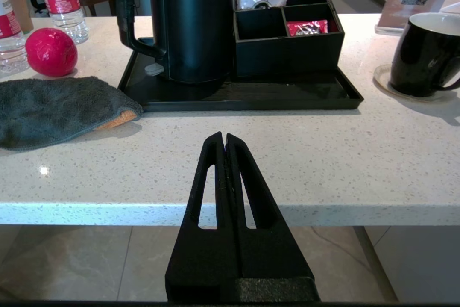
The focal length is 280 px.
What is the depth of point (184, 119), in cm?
40.3
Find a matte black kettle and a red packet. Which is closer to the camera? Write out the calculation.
Matte black kettle: pixel (191, 50), depth ≈ 42.6 cm
Red packet: pixel (301, 28), depth ≈ 47.8 cm
Comparison: 42.6 < 47.8
Closer to the camera: matte black kettle
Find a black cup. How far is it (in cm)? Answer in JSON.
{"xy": [434, 51], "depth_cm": 37.4}
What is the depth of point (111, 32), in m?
0.655
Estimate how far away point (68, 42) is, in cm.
47.3
